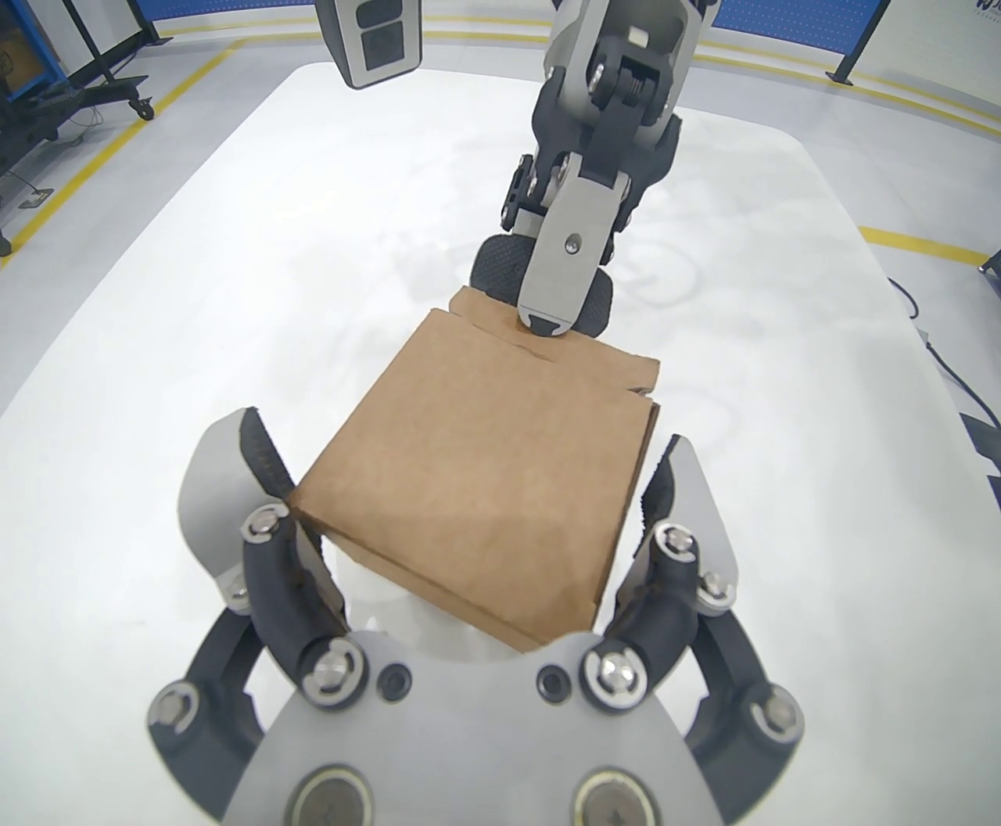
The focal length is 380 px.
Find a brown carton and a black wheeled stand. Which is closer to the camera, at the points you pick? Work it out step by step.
Brown carton: pixel (486, 439), depth ≈ 10.7 cm
Black wheeled stand: pixel (109, 84), depth ≈ 154.6 cm
Comparison: 10.7 < 154.6
Closer to the camera: brown carton
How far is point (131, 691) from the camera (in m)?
0.13
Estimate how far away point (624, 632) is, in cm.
6.8
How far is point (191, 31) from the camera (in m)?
2.22
